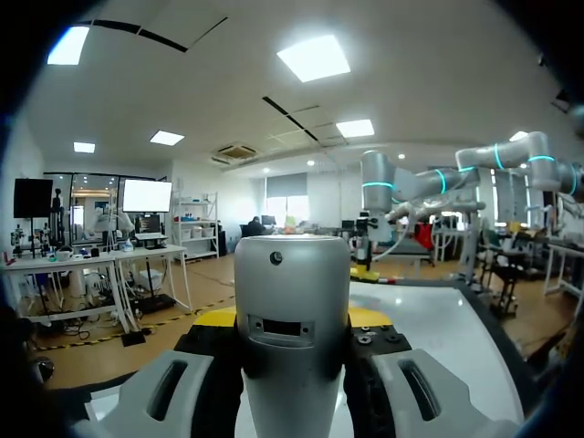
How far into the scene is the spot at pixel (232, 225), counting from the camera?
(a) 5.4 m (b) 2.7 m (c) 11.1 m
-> a
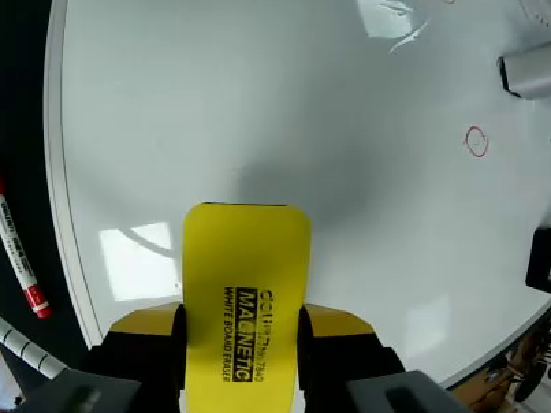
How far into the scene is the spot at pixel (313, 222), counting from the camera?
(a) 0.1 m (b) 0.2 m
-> b
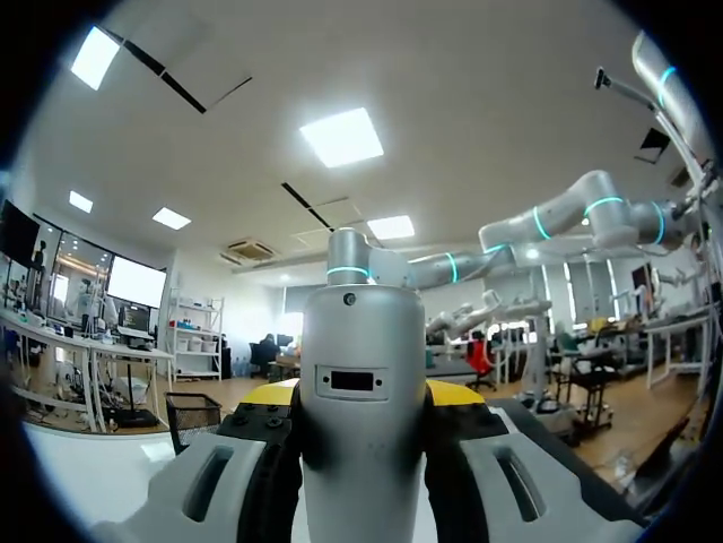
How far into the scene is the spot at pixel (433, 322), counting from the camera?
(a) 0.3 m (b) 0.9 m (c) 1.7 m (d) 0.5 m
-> c
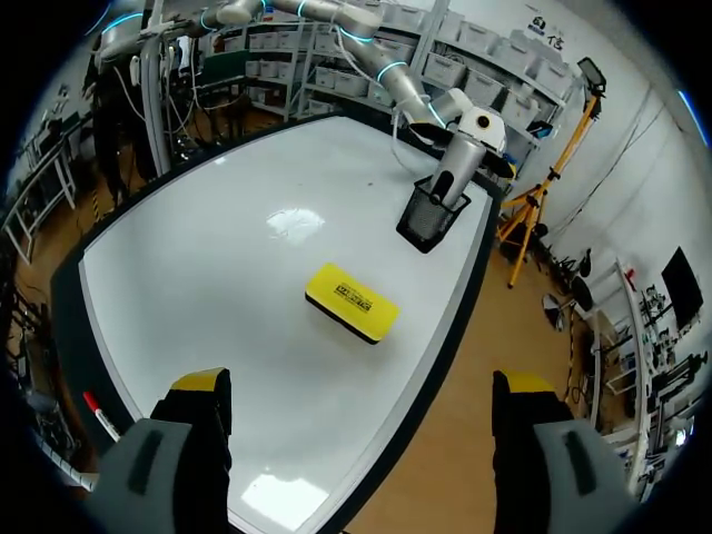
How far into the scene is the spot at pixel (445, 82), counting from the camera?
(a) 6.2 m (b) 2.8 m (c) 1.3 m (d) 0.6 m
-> c
